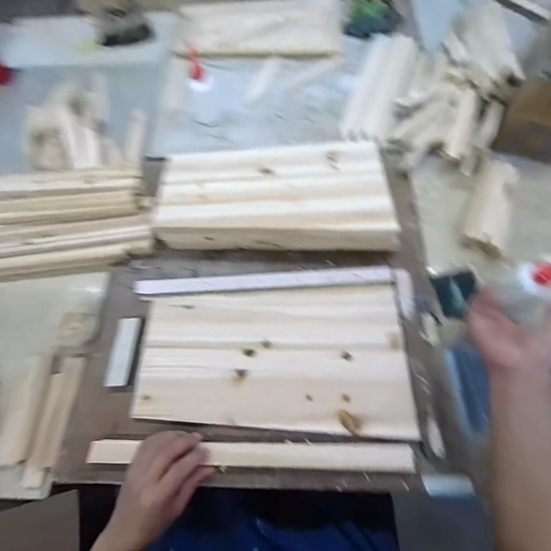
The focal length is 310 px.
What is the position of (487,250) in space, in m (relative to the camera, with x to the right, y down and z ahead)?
(0.383, -0.045, 0.555)

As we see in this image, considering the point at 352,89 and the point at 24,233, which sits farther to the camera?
the point at 352,89

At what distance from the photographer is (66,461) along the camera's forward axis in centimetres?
46.2

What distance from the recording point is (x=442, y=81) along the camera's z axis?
0.706 m

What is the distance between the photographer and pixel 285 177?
0.589m

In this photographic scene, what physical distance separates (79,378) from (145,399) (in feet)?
0.420

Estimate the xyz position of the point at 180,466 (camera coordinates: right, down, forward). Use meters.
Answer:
(-0.123, 0.247, 0.397)

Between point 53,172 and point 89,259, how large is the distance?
268 millimetres

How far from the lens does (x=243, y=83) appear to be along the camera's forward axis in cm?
76.4

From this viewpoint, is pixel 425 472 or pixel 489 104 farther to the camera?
pixel 489 104

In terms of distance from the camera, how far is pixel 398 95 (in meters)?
0.727

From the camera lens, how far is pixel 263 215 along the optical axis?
22.38 inches

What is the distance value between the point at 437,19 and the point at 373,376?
3.355 ft

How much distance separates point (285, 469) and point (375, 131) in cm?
69.4

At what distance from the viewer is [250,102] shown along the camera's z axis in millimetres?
752

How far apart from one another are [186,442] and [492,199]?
0.672 metres

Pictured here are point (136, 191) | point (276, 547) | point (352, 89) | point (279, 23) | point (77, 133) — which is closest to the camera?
point (276, 547)

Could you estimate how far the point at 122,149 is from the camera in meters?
0.705

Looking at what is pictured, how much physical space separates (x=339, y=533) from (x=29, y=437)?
50.3cm

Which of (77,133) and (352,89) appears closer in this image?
(77,133)

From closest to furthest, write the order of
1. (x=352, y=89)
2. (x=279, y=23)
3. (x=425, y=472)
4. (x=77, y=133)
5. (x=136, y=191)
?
(x=425, y=472), (x=136, y=191), (x=77, y=133), (x=352, y=89), (x=279, y=23)

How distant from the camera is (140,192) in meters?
0.604

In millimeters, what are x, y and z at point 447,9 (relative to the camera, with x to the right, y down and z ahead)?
(492, -763, 880)
